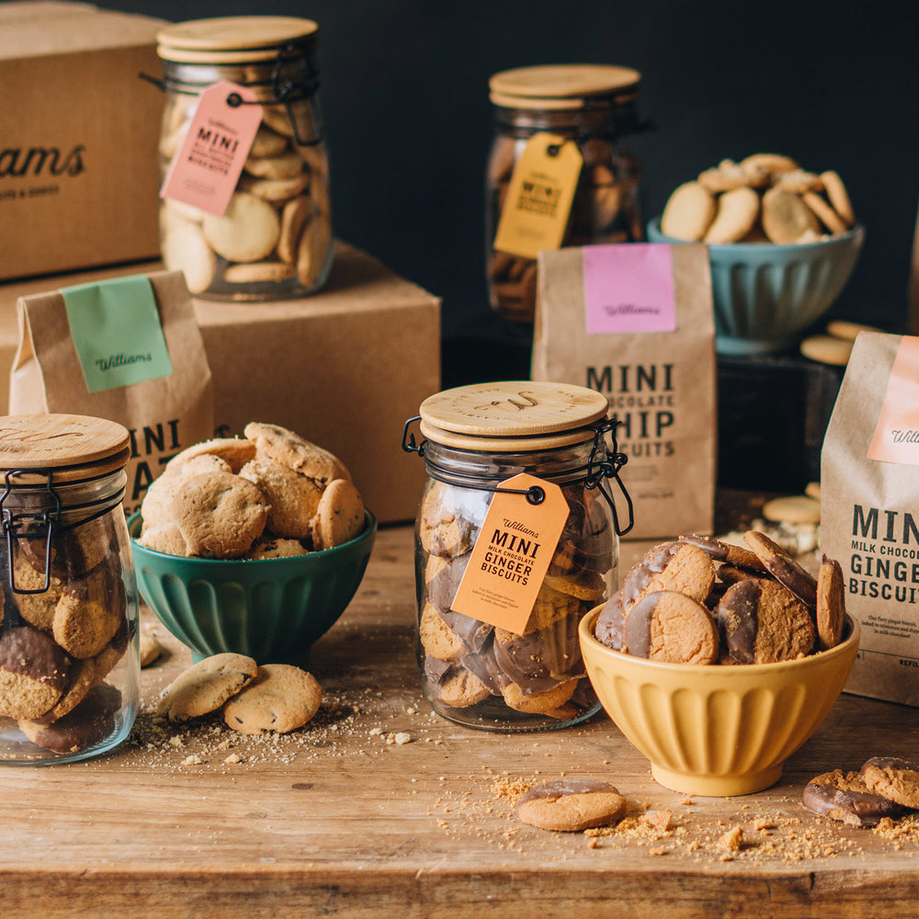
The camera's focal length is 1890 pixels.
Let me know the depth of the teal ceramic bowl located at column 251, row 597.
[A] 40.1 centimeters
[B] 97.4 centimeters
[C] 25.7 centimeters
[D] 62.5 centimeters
B
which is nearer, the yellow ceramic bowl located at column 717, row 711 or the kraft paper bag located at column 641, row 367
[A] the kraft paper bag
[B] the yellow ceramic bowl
B
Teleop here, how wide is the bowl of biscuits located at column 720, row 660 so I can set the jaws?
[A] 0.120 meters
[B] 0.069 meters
A
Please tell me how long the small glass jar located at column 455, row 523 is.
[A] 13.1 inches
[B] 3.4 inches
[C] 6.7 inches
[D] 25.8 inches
C
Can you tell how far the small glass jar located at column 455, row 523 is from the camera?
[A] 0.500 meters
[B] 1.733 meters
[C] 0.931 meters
C
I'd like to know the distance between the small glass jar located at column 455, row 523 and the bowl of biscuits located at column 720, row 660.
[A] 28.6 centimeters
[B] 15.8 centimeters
B
